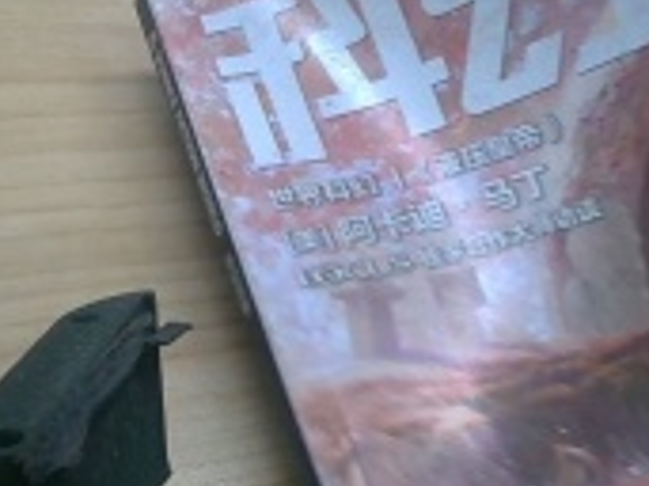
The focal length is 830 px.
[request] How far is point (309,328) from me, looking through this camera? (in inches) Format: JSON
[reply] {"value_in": 5.5}
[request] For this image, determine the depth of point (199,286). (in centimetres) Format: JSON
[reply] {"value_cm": 14.7}
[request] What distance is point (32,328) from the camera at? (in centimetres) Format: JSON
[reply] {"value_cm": 13.3}
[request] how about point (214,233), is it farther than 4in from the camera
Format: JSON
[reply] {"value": true}
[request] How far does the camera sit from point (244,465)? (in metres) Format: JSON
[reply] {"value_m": 0.127}
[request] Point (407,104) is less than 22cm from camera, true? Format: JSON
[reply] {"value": true}
